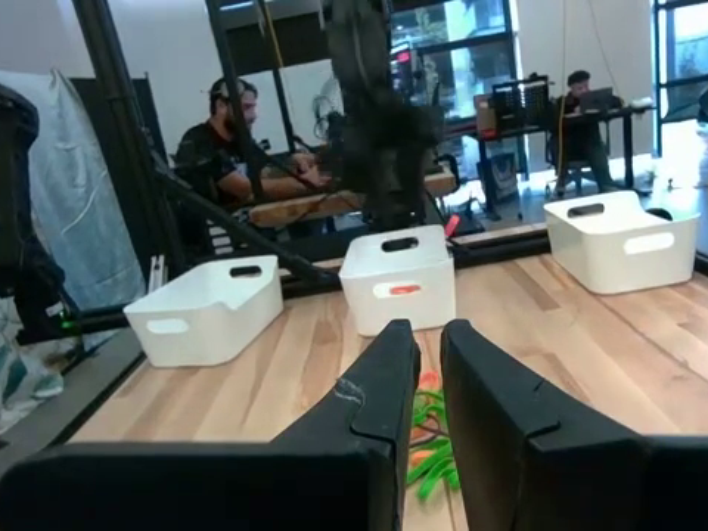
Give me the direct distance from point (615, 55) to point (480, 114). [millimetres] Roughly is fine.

1325

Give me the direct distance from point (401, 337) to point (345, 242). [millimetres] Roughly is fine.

998

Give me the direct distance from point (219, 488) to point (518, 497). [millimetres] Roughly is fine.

44

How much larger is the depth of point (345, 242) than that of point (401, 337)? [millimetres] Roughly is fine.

995

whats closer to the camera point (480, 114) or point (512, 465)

point (512, 465)

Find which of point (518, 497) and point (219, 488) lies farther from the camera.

point (518, 497)

